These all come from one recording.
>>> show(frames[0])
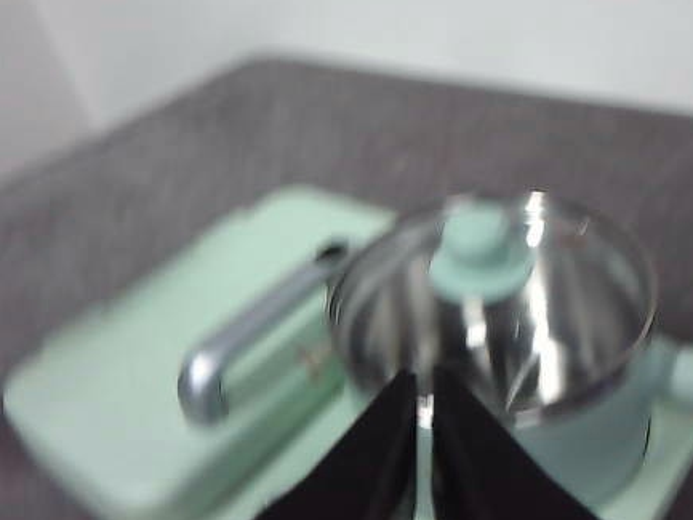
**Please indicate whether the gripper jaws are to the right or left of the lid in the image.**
left

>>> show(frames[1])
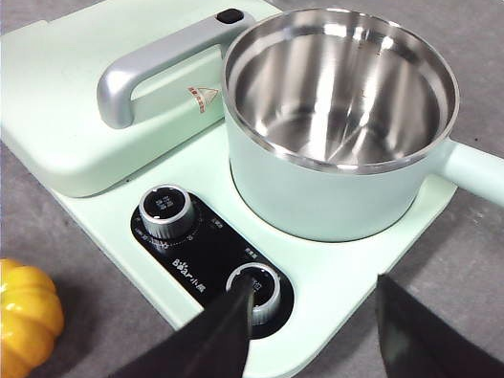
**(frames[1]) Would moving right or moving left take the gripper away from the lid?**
right

